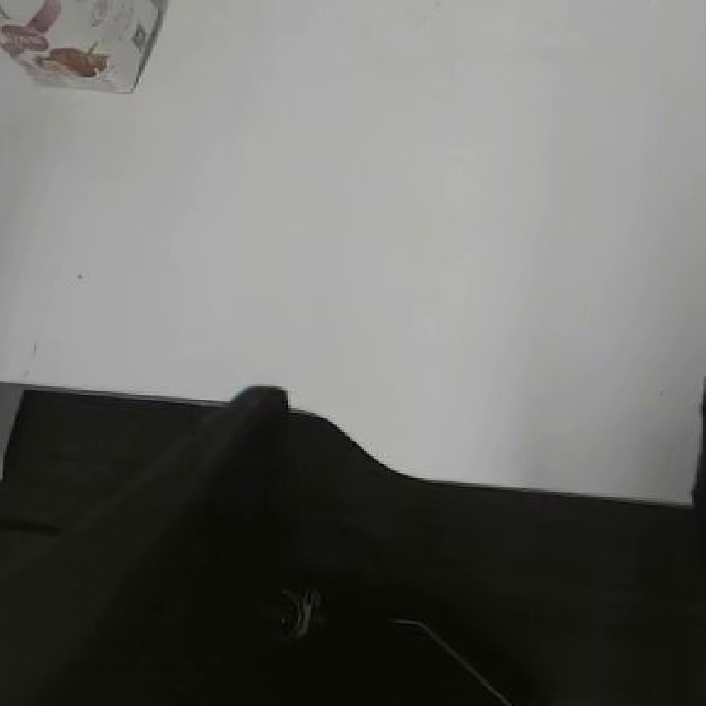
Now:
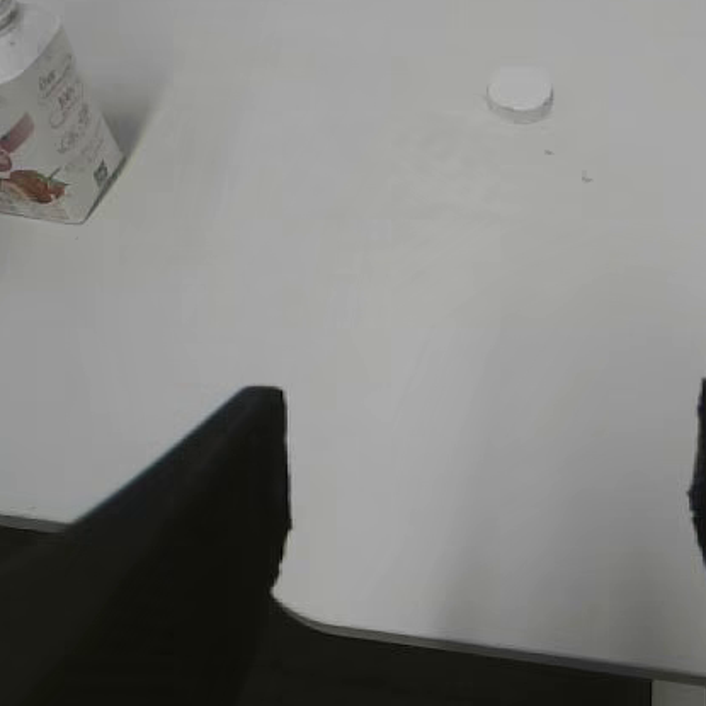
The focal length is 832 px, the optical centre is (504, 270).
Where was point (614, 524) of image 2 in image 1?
[683, 376]
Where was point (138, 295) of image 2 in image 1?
[198, 167]
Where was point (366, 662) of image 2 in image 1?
[455, 505]
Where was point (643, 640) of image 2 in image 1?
out of view
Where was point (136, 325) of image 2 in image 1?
[202, 200]
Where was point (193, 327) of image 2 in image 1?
[256, 198]
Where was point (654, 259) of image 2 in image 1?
out of view
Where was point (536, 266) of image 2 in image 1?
[597, 105]
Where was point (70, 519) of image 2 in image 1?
[174, 393]
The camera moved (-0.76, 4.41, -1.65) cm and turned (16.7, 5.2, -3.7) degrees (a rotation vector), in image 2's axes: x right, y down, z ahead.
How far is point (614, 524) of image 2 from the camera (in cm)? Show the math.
In image 1: (683, 376)
Lens distortion: small
Without the rotation = (683, 376) rotated by (-16.7, -5.2, 3.7) degrees = (601, 646)
Disparity in y = 646 - 524 = 122 px
Pixels from centre = 646 - 270 = 376 px
Depth = (focal length · move down - pixels from centre · move ahead) / disparity = (832 · 4.41 - 376 · (-1.65)) / 122 = (3669.12 - (-620.4)) / 122 = 4289.52 / 122 = 35.2 cm
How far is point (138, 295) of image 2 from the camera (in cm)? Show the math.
In image 1: (198, 167)
Lens distortion: small
Without the rotation = (198, 167) rotated by (-16.7, -5.2, 3.7) degrees = (107, 389)
Disparity in y = 389 - 295 = 94 px
Pixels from centre = 389 - 270 = 119 px
Depth = (focal length · move down - pixels from centre · move ahead) / disparity = (832 · 4.41 - 119 · (-1.65)) / 94 = (3669.12 - (-196.35)) / 94 = 3865.47 / 94 = 41.1 cm
